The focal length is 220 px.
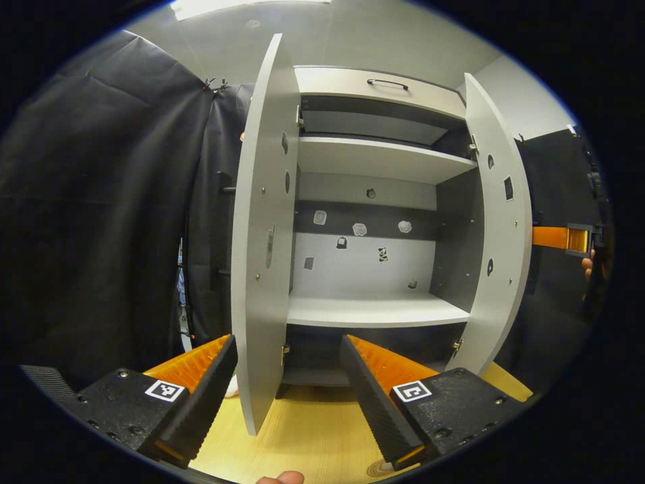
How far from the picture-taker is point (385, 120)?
52.1cm

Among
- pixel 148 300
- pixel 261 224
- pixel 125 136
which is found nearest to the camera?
pixel 261 224

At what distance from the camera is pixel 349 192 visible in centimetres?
67.2

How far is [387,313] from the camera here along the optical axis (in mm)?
474

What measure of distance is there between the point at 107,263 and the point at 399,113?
0.89m

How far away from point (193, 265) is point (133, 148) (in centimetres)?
51.3

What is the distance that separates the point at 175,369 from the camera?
2.93 inches

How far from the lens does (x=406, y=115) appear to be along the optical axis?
1.542ft

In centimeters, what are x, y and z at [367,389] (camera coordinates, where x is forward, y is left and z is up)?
(8.4, -2.6, -8.4)

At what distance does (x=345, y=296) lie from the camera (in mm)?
619

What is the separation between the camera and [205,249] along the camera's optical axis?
2.328ft

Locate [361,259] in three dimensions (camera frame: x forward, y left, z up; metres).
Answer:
(0.682, -0.127, -0.064)

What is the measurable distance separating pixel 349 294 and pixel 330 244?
0.612 ft

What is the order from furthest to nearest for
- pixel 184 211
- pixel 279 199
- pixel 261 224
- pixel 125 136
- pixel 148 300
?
pixel 184 211 > pixel 148 300 > pixel 125 136 > pixel 279 199 > pixel 261 224

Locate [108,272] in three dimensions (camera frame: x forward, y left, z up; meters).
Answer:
(0.328, 0.522, -0.086)

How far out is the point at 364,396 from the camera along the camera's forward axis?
0.08 meters

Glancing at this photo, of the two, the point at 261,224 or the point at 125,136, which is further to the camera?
the point at 125,136

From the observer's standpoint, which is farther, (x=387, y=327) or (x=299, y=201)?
(x=299, y=201)

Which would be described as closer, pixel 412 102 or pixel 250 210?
pixel 250 210

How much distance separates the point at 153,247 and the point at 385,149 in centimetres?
70.9

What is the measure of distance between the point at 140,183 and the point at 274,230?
50.7 cm

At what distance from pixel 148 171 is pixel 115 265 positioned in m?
0.33

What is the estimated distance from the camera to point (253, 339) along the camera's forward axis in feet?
0.62
